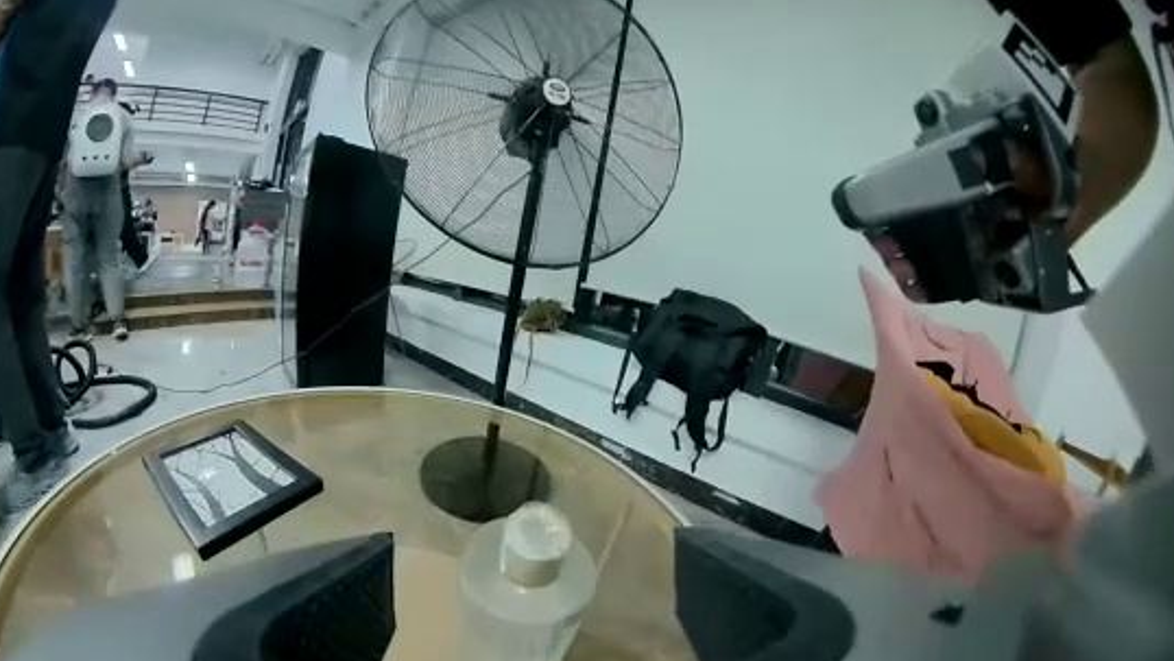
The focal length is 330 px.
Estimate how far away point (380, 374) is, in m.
1.57
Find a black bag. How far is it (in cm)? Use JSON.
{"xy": [695, 343], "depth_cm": 109.3}
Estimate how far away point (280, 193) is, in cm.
299.1
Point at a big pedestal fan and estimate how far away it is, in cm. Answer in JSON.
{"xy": [524, 116], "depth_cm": 66.6}
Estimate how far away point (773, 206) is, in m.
1.04
